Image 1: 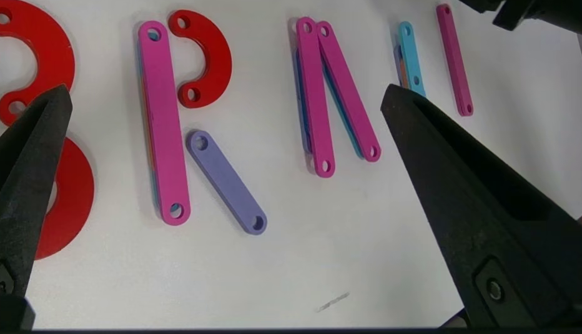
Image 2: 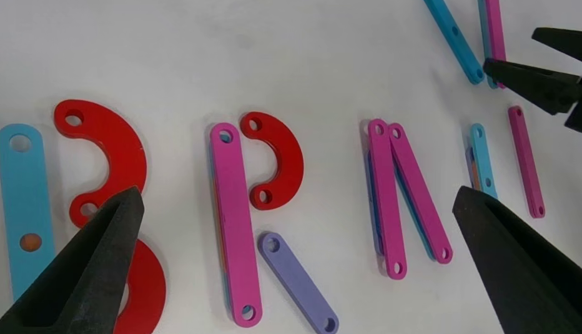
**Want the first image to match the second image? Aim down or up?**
up

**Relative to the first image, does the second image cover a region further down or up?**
up

